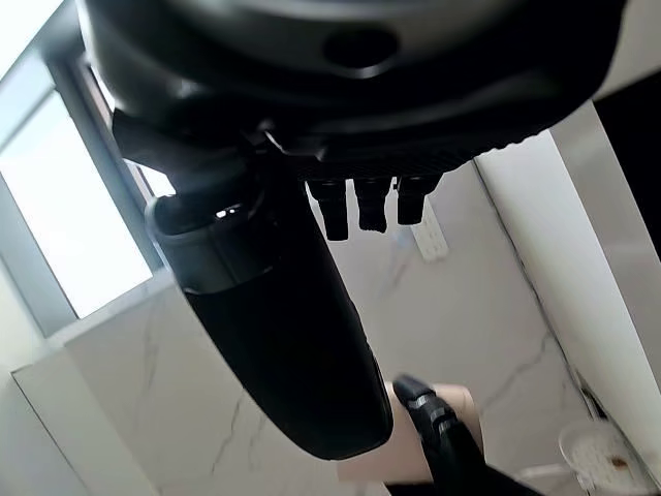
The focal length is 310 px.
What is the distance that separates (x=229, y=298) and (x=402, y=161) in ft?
0.183

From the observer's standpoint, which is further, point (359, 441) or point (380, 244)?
point (380, 244)

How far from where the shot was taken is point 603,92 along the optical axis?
11.17 inches

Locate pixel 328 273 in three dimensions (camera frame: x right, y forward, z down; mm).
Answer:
(0, 89, 4)

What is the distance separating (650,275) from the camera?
0.306 metres

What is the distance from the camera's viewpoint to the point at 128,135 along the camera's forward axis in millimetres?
61

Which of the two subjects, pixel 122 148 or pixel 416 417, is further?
pixel 416 417

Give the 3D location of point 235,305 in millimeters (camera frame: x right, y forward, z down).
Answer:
(-25, 82, 13)

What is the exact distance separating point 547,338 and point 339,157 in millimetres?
952

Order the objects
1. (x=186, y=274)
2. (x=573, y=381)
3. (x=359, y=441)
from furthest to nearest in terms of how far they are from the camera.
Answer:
(x=573, y=381) > (x=359, y=441) > (x=186, y=274)

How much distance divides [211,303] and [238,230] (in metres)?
0.023

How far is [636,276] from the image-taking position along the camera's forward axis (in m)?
0.329

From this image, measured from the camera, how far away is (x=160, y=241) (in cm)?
7.5

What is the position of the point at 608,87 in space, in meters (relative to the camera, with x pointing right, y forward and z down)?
(0.257, 0.281, -0.157)

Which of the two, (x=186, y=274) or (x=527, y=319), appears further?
(x=527, y=319)

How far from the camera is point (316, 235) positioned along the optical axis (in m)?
0.085

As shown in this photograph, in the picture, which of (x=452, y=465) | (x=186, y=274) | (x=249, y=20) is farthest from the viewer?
(x=452, y=465)

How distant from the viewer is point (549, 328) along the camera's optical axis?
795mm

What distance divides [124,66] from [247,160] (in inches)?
1.01

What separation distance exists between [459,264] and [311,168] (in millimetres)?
839

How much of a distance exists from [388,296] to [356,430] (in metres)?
0.845

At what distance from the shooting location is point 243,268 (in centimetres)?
7.8

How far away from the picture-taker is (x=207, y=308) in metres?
0.083
